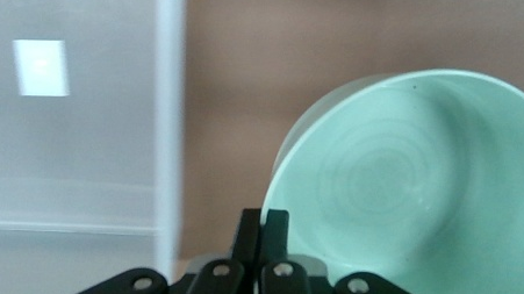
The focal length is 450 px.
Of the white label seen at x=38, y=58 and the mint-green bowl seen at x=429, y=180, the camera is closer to the mint-green bowl.
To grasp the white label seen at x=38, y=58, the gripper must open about 3.9 cm.
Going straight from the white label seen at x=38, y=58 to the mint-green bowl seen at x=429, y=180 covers 30.6 cm.
